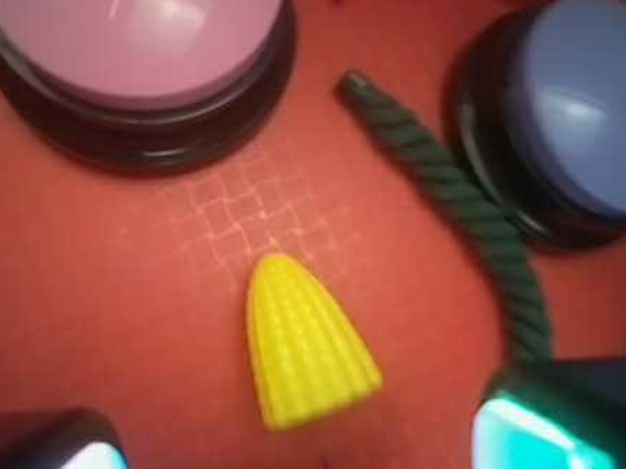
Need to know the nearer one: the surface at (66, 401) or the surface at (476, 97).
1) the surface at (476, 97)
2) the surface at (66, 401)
2)
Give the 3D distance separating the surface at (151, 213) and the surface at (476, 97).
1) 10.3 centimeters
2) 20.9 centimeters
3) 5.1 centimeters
1)
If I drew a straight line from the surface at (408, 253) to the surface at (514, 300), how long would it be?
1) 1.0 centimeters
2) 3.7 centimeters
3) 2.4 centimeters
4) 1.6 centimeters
2)
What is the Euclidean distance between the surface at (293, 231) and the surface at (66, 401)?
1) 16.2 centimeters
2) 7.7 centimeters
2)
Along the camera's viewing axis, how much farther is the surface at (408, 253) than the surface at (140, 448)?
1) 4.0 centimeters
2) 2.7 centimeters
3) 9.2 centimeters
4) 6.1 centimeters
2)
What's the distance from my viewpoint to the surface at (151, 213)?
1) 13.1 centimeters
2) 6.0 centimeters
1)
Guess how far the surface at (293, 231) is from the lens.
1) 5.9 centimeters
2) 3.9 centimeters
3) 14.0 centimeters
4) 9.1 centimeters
3)
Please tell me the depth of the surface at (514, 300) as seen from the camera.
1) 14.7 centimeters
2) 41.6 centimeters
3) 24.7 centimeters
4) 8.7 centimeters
1)
